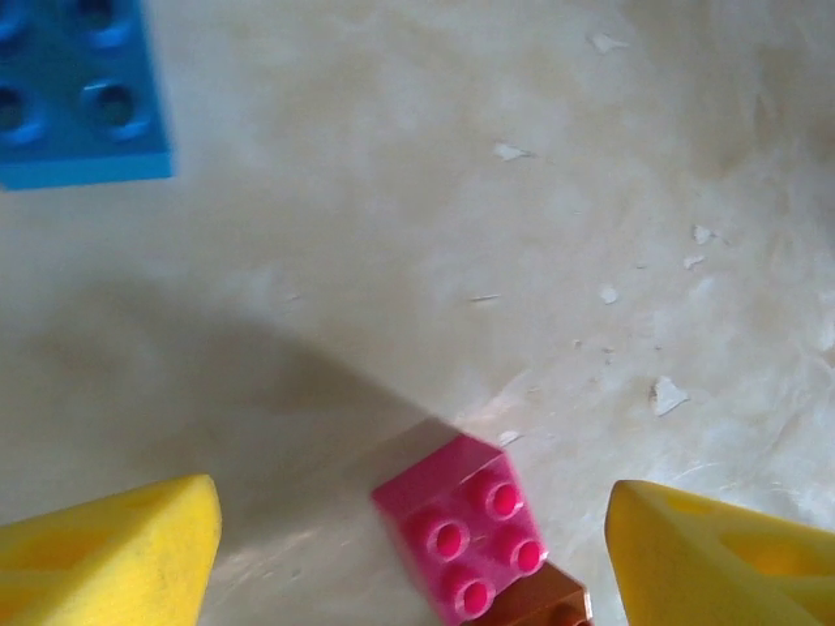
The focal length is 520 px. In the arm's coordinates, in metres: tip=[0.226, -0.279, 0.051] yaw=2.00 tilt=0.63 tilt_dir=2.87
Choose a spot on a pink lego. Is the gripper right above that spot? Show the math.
Pink lego: at (463, 540)
Going straight down, the gripper lands at: (348, 457)
Offset right in the picture ≈ 0.018 m
Offset up in the picture ≈ -0.015 m
Picture right, in the arm's axes = (cos(yaw), sin(yaw)) = (cos(2.00), sin(2.00)) = (-0.416, 0.909)
Picture up, in the arm's axes = (-sin(yaw), cos(yaw)) = (-0.909, -0.416)
Move = offset right × picture right + offset up × picture up = 0.018 × (-0.416, 0.909) + (-0.015) × (-0.909, -0.416) = (0.006, 0.023) m
Goal = tip + move = (0.226, -0.279) + (0.006, 0.023) = (0.232, -0.256) m
Length of the move = √(0.006² + 0.023²) = 0.024 m
Lined up (within 0.02 m)? 0.024 ≥ 0.02, so no
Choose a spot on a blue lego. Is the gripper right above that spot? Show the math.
Blue lego: at (78, 91)
Going straight down, the gripper lands at: (348, 457)
Offset right in the picture ≈ -0.056 m
Offset up in the picture ≈ 0.073 m
Picture right, in the arm's axes = (cos(yaw), sin(yaw)) = (cos(2.00), sin(2.00)) = (-0.416, 0.909)
Picture up, in the arm's axes = (-sin(yaw), cos(yaw)) = (-0.909, -0.416)
Move = offset right × picture right + offset up × picture up = -0.056 × (-0.416, 0.909) + 0.073 × (-0.909, -0.416) = (-0.043, -0.081) m
Goal = tip + move = (0.226, -0.279) + (-0.043, -0.081) = (0.183, -0.360) m
Length of the move = √((-0.043)² + (-0.081)²) = 0.092 m
Lined up (within 0.02 m)? 0.092 ≥ 0.02, so no
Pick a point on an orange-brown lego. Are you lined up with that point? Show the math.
Orange-brown lego: at (548, 607)
Going straight down, the gripper lands at: (348, 457)
Offset right in the picture ≈ 0.046 m
Offset up in the picture ≈ -0.039 m
Picture right, in the arm's axes = (cos(yaw), sin(yaw)) = (cos(2.00), sin(2.00)) = (-0.416, 0.909)
Picture up, in the arm's axes = (-sin(yaw), cos(yaw)) = (-0.909, -0.416)
Move = offset right × picture right + offset up × picture up = 0.046 × (-0.416, 0.909) + (-0.039) × (-0.909, -0.416) = (0.016, 0.058) m
Goal = tip + move = (0.226, -0.279) + (0.016, 0.058) = (0.242, -0.221) m
Length of the move = √(0.016² + 0.058²) = 0.060 m
Lined up (within 0.02 m)? 0.060 ≥ 0.02, so no
